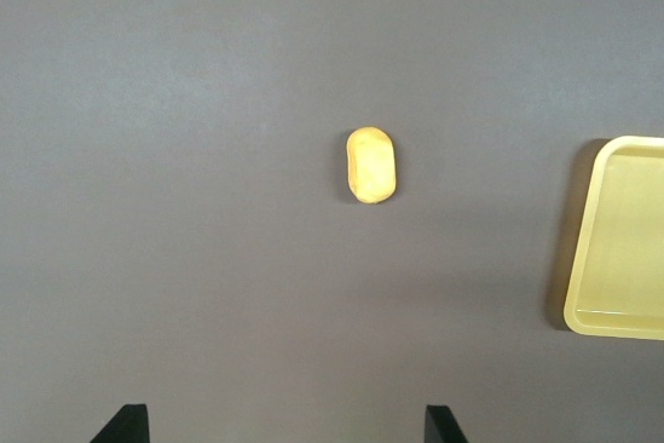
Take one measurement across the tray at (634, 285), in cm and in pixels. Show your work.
Actual size ≈ 26.3 cm
Edge pixels: (631, 336), (644, 137)
Size in the image = √((644 - 631)² + (336 - 137)²) = 199 px
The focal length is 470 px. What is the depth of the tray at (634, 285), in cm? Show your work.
Distance = focal length × actual size / size in the image = 470 × 26.3 / 199 = 62.1 cm
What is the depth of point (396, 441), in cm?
71.1
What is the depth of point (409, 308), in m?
0.659
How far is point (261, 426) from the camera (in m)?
0.718
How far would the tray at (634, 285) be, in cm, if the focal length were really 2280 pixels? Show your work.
Distance = focal length × actual size / size in the image = 2280 × 26.3 / 199 = 301.3 cm
